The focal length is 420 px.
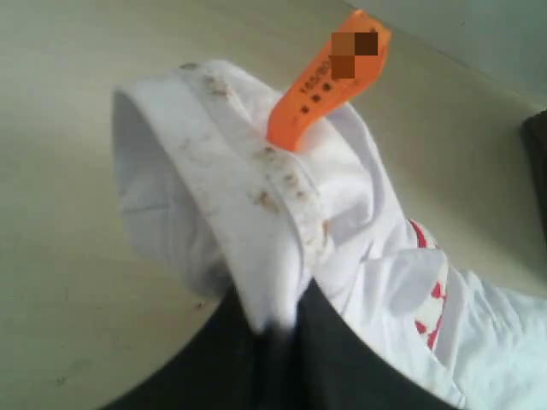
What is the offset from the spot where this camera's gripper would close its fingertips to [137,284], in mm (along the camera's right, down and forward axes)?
(-78, 24, 120)

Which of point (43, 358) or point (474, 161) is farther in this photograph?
point (474, 161)

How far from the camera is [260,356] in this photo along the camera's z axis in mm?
78

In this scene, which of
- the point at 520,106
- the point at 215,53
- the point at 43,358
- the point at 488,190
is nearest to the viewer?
the point at 43,358

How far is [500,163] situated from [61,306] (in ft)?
1.491

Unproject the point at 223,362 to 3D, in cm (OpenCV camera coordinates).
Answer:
(-0.8, 3.0, 7.1)

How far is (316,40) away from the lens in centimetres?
42.9

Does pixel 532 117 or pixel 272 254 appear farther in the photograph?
pixel 532 117

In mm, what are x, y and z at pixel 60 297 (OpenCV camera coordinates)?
(-109, 58, 219)

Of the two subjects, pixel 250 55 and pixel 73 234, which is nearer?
pixel 73 234

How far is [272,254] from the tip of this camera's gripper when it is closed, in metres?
0.028

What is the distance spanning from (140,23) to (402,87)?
0.909 feet

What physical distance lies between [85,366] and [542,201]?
0.462m

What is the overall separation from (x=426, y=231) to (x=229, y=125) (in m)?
0.290

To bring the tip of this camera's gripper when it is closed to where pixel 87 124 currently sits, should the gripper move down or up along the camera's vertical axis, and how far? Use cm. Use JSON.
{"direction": "up", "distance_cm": 7.1}

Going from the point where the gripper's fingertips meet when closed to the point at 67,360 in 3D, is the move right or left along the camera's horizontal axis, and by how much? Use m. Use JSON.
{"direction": "left", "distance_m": 0.102}

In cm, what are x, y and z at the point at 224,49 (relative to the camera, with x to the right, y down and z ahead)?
(-4.1, -11.6, 36.1)

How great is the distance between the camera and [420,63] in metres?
0.498

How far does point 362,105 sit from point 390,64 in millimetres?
90

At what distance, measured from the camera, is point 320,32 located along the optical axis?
0.438 meters

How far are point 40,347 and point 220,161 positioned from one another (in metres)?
0.161

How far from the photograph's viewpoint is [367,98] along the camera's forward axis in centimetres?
42.1

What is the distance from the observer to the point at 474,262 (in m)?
0.378

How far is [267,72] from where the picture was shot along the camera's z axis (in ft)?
1.223

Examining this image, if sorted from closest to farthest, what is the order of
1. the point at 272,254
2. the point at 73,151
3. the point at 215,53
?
the point at 272,254
the point at 73,151
the point at 215,53

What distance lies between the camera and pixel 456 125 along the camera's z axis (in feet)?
1.547

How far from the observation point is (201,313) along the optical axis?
0.812 ft
